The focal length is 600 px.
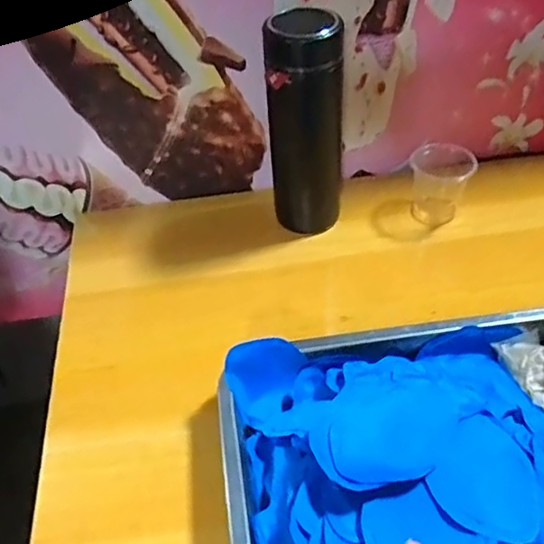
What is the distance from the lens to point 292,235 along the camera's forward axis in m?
0.668

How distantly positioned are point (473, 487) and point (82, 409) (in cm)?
30.4

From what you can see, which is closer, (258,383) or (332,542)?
(332,542)

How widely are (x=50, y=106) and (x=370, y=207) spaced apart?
0.368m

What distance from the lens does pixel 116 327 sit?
589 millimetres

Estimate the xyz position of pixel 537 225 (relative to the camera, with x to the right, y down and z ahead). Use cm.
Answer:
(27.3, -4.7, 61.9)

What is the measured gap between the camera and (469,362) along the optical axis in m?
0.493

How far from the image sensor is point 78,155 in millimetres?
684

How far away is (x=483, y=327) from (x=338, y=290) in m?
0.160

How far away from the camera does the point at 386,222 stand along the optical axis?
0.668 m

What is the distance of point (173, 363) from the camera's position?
20.50 inches

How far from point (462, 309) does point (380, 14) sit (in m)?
0.320

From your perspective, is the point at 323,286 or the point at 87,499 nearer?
the point at 87,499

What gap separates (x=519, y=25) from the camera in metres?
0.674

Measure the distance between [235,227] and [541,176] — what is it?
36.9 centimetres

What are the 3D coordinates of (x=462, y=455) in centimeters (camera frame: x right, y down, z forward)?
(12.3, 11.9, 38.9)

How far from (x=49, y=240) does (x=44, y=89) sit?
0.196 m

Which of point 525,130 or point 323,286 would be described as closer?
point 323,286

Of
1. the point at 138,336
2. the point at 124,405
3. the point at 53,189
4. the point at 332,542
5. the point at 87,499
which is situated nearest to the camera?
the point at 332,542

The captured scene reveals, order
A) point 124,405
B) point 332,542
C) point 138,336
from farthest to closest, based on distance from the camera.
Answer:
point 138,336 > point 124,405 > point 332,542

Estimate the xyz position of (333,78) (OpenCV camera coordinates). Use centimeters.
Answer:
(5.8, -18.3, 56.8)

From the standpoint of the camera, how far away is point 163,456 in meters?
0.464

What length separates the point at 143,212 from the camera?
71.6 centimetres
